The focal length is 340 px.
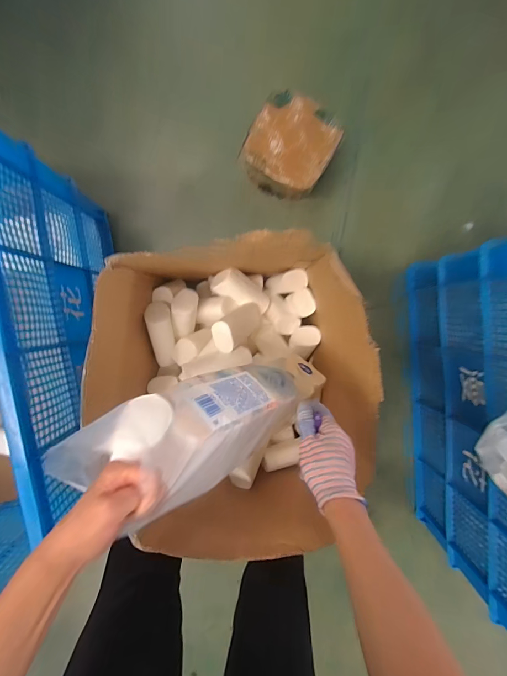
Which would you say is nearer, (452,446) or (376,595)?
(376,595)

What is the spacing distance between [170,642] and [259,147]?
963 millimetres

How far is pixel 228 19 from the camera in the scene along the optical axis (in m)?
0.816

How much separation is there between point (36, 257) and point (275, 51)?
2.539 feet

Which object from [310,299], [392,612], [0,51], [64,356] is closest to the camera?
[392,612]

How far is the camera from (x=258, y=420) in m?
0.480

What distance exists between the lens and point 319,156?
2.623 ft

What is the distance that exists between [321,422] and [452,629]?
2.263 meters

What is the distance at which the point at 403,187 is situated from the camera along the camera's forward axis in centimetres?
94.6

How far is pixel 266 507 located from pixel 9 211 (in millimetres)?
678

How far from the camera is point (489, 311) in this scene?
2.110 feet

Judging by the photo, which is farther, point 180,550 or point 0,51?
point 0,51

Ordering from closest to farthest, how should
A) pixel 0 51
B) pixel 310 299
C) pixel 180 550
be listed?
1. pixel 180 550
2. pixel 310 299
3. pixel 0 51

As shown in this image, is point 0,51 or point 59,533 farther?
point 0,51

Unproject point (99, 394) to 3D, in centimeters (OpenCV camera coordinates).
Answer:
(-25.1, 9.2, 55.4)

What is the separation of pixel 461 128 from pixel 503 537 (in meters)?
0.976

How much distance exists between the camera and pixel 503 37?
853 millimetres

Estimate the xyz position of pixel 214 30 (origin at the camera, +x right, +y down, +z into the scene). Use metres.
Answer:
(-0.097, -0.758, 0.836)

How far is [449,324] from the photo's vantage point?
0.798 meters

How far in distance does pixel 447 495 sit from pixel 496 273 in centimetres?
55.5

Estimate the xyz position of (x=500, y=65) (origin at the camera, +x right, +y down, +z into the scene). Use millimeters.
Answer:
(631, -696, 869)

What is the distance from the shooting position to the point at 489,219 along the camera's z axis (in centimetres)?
97.7

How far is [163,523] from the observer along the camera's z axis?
1.852ft
